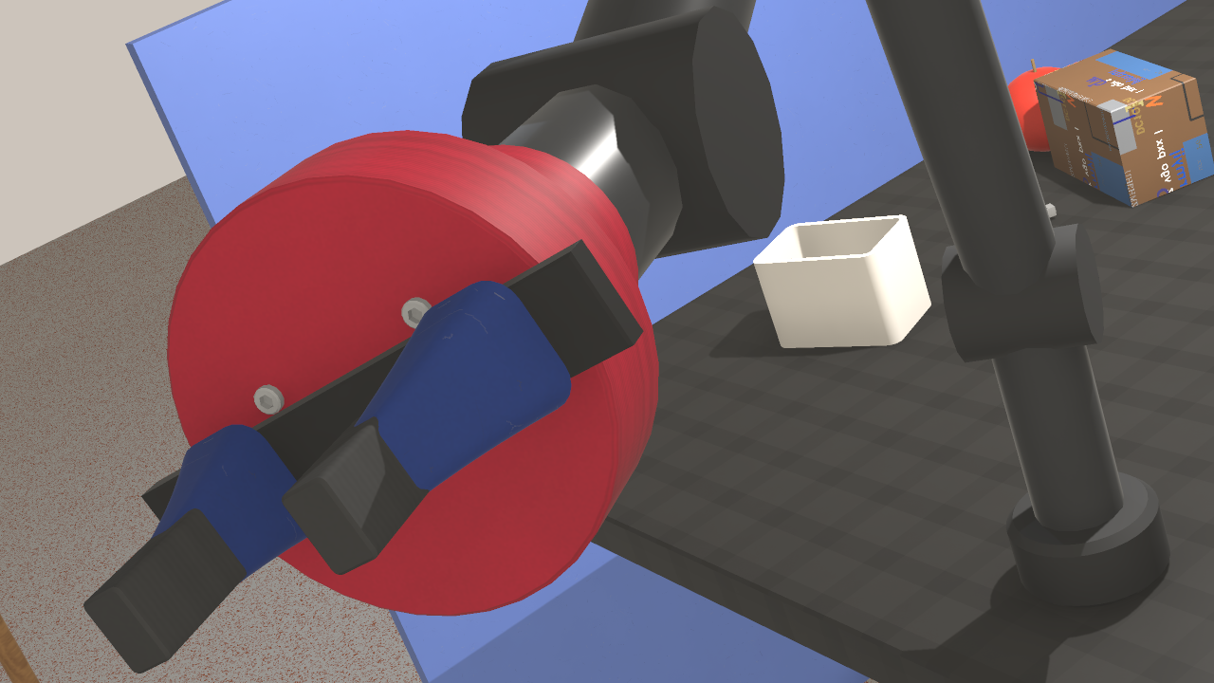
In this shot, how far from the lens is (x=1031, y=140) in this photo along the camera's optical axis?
125.1 cm

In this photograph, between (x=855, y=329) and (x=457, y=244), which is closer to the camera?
(x=457, y=244)

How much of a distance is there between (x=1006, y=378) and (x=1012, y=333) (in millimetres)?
31

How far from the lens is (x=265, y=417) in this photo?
0.902 feet

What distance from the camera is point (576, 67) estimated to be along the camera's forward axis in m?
0.37

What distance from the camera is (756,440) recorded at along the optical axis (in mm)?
1008

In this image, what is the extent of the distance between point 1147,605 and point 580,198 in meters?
0.52

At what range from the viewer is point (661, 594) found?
162.6 centimetres

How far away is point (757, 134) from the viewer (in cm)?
38.0

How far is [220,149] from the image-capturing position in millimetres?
1316

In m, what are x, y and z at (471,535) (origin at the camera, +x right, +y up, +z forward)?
(-0.022, -0.032, 0.272)

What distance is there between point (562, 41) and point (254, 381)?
1227 millimetres

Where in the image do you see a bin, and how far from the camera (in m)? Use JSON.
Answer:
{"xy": [843, 285], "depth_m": 1.059}

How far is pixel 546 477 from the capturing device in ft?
0.86

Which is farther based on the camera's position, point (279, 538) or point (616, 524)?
point (616, 524)

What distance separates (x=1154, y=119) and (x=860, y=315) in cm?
24.8

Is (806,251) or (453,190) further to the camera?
(806,251)

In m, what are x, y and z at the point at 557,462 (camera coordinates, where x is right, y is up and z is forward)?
(-0.008, -0.019, 0.261)
